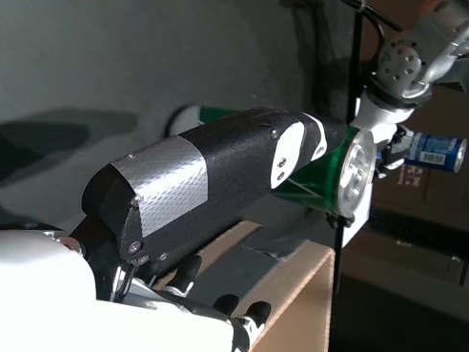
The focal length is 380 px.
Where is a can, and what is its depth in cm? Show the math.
Position in the image: (434, 152)
Opposite edges: (433, 168), (439, 135)
Span in the image = sqrt((439 - 433)**2 + (168 - 135)**2) = 34 px
Physical span ~ 4.9 cm
Distance = focal length * physical span / span in the image = 380 * 4.9 / 34 = 54.8 cm
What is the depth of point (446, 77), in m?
0.390
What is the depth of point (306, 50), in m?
0.401
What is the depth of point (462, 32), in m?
0.305
